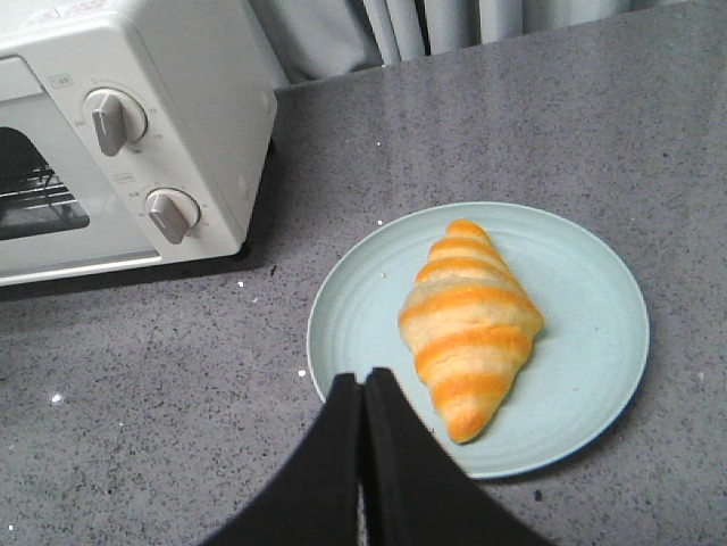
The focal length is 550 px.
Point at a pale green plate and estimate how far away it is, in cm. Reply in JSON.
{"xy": [582, 374], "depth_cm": 31.8}
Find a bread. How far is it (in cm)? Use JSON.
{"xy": [470, 323], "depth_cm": 31.0}
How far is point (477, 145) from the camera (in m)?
0.492
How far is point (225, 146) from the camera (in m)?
0.406
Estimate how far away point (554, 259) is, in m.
0.373
